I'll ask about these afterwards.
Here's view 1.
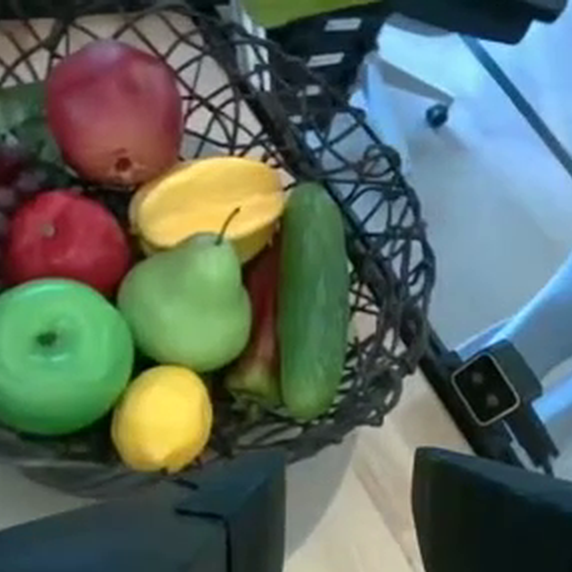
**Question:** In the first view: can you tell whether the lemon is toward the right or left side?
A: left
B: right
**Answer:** A

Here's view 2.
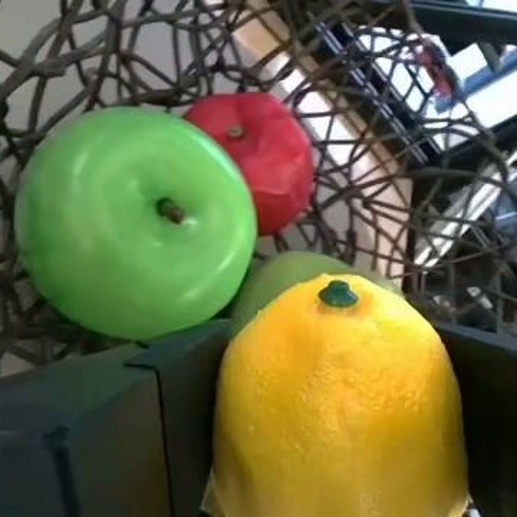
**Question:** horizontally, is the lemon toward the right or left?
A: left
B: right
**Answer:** B

